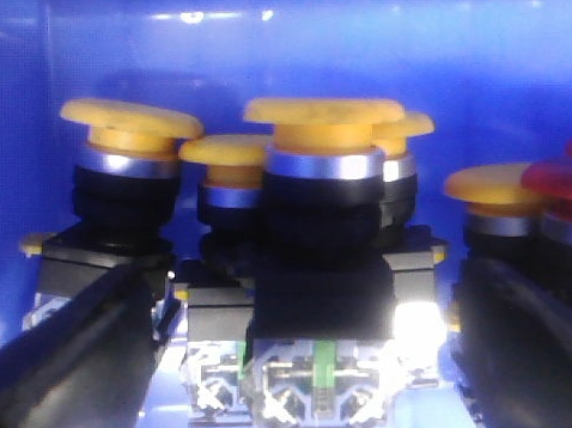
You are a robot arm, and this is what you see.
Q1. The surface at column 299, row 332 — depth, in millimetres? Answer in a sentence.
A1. In this image, the depth of the surface at column 299, row 332 is roughly 134 mm.

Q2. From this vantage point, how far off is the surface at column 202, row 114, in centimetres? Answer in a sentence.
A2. In camera coordinates, the surface at column 202, row 114 has a depth of 18.6 cm.

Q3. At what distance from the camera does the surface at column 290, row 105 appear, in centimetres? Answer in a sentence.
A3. The distance between the lens and the surface at column 290, row 105 is 12.6 cm.

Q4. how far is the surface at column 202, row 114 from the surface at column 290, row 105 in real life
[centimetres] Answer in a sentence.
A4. The vector from the surface at column 290, row 105 to the surface at column 202, row 114 has a length of 6.7 cm.

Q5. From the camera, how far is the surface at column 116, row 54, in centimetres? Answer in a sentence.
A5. The depth of the surface at column 116, row 54 is 18.4 cm.

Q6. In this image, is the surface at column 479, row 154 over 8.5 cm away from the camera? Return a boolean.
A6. true

